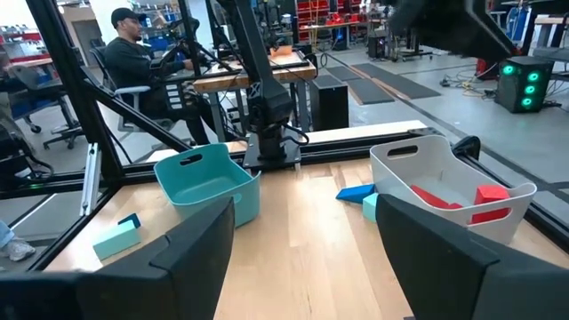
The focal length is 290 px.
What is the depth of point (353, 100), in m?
3.698
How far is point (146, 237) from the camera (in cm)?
47.3
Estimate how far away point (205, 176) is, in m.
0.590
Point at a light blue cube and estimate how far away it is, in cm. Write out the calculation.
Position in the image: (368, 203)
Endpoints: (368, 218), (370, 194)
Span in the image = √((370 - 368)² + (218 - 194)²) = 24 px
True span ≈ 3.7 cm
Depth = focal length × true span / span in the image = 290 × 3.7 / 24 = 44.7 cm
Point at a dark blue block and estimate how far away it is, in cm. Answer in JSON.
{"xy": [133, 217], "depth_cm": 48.5}
